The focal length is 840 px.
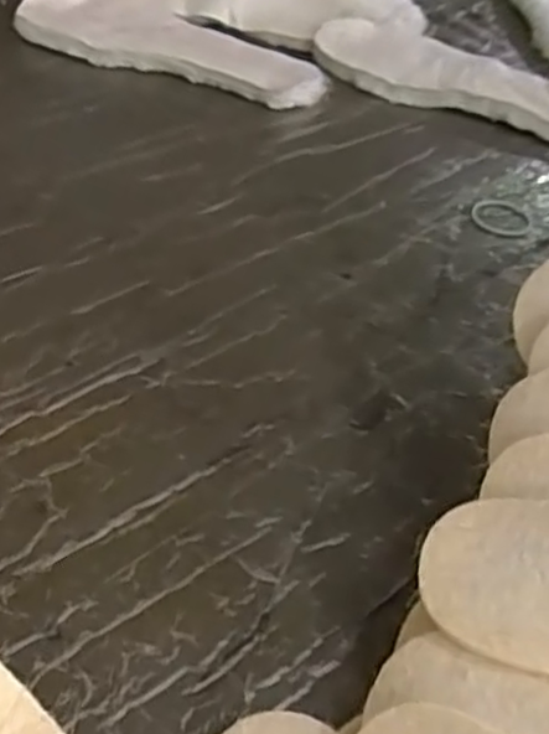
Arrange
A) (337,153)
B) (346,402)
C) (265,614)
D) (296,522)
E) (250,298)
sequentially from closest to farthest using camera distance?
(265,614) < (296,522) < (346,402) < (250,298) < (337,153)

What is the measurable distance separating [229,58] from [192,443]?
411mm

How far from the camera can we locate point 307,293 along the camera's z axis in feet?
1.720

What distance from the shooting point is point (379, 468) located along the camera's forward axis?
0.428 metres

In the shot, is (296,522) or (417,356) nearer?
(296,522)

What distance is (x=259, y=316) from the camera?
501 millimetres

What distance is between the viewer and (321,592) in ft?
1.208

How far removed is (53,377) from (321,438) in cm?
14.6

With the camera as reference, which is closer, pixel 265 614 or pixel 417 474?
pixel 265 614

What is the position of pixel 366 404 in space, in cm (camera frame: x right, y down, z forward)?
(4.8, 2.0, 45.7)

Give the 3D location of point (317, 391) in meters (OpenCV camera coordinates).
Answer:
(0.023, 0.013, 0.460)

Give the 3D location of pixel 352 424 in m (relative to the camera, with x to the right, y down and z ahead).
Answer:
(0.040, 0.030, 0.446)

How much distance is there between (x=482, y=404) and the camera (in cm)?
46.9

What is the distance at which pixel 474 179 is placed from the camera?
0.648 metres

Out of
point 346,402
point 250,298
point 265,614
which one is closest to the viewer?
point 265,614

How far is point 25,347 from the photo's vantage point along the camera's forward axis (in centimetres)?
45.0

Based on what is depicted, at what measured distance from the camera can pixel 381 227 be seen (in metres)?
0.588

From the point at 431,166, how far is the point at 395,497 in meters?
0.327

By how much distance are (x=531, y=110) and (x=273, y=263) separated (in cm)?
30.7

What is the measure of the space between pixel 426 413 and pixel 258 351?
9.8 cm

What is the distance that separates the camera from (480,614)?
31.4cm

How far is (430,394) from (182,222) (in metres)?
0.205

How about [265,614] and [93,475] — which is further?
[93,475]
